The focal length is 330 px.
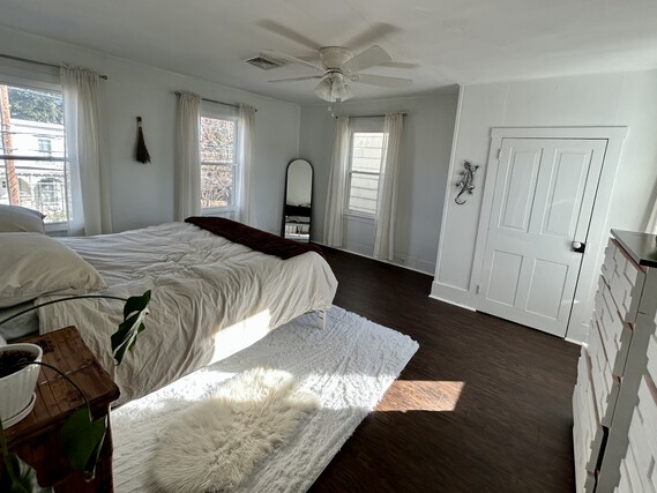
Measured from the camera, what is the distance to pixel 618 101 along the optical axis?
112 inches

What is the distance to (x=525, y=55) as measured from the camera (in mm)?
2634

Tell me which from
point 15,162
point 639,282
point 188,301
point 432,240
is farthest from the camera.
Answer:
point 432,240

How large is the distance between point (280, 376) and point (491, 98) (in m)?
3.40

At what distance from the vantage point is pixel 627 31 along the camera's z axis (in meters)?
2.10

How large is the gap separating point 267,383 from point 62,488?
1350 millimetres

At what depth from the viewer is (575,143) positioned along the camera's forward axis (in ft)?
9.97

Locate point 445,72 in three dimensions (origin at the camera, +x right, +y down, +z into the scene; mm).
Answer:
(1158, -1729, 3279)

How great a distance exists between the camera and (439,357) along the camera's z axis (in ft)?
9.17

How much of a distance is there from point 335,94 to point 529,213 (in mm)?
2287

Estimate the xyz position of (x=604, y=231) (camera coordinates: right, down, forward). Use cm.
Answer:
(250, -14, 299)

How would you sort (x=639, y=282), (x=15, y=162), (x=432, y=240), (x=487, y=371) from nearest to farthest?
(x=639, y=282), (x=487, y=371), (x=15, y=162), (x=432, y=240)

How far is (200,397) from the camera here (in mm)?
2085

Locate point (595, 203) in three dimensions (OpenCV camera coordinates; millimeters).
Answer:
(2430, -388, 3007)

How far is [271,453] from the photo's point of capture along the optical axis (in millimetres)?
1739

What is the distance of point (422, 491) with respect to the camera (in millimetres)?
1634

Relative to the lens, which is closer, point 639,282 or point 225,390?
point 639,282

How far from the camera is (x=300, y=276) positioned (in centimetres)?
269

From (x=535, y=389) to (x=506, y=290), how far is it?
1309mm

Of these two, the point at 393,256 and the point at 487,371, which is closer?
the point at 487,371

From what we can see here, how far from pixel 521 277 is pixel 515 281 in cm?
7

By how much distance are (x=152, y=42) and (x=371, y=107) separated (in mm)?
3129
